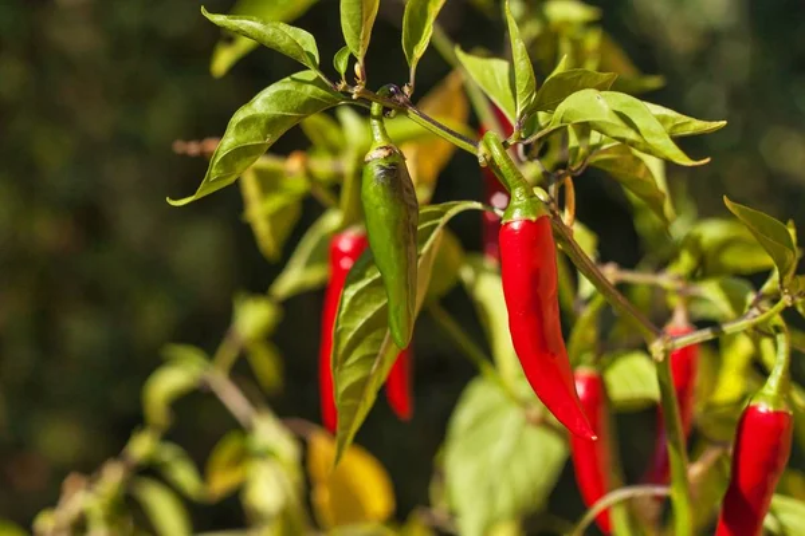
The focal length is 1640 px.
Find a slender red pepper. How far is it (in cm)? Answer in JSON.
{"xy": [534, 294], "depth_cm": 43.3}
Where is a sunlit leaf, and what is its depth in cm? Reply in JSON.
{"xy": [370, 324], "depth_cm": 46.8}
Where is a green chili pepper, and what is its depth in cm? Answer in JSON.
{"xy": [391, 223], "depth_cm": 42.1}
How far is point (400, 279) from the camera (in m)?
0.425
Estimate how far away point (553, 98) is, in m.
0.431
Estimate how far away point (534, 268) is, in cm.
42.8
